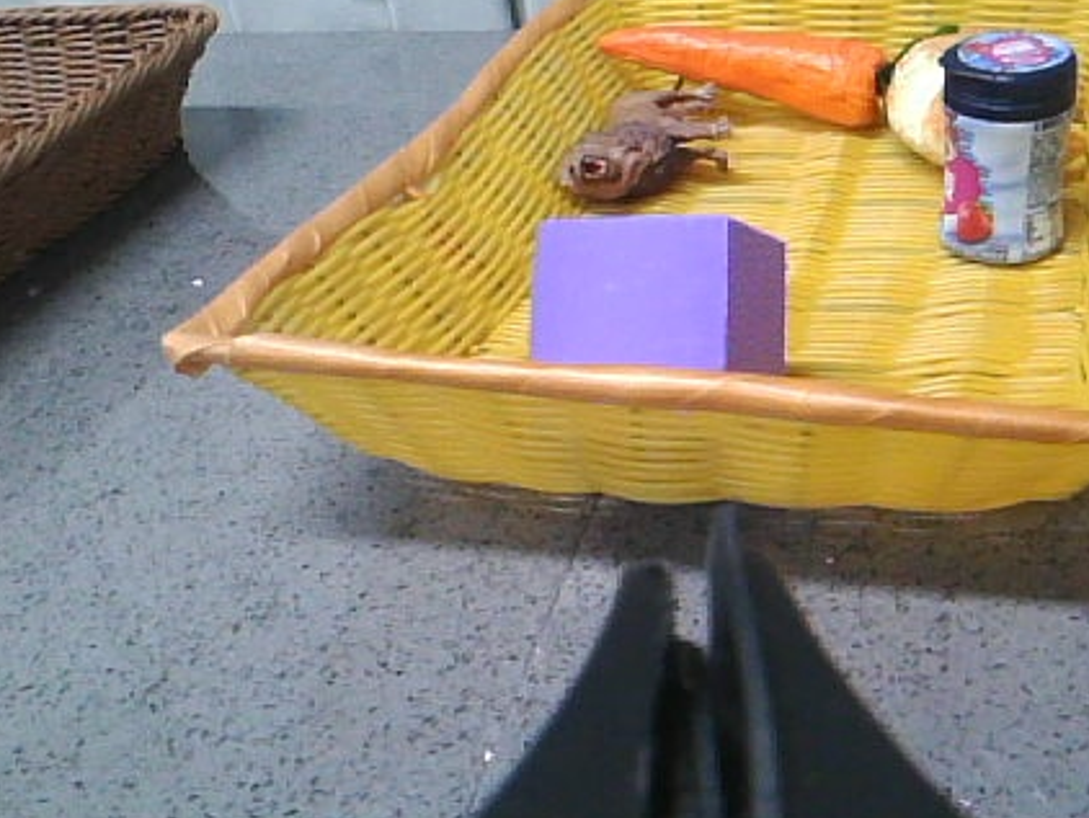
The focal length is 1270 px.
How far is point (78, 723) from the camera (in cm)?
34.0
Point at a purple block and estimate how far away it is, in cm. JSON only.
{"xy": [659, 295], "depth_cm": 34.7}
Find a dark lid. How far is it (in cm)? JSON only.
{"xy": [1010, 89], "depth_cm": 45.1}
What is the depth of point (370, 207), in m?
0.462
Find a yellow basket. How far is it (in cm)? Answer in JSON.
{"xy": [638, 419], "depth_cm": 33.3}
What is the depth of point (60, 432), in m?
0.462
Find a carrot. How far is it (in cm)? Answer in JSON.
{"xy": [739, 73], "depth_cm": 60.6}
